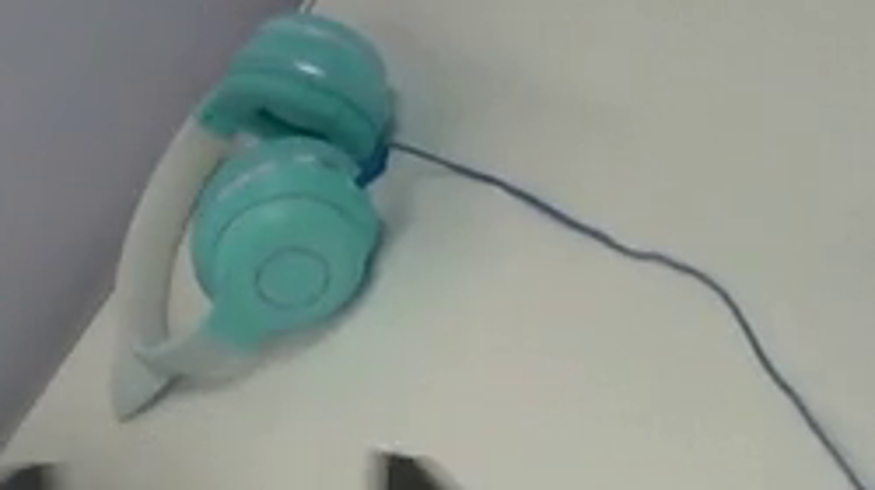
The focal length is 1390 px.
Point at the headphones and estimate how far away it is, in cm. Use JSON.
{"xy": [264, 180], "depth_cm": 60.8}
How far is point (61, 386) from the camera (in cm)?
78.2
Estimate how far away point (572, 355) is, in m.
0.530
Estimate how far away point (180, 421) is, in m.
0.685
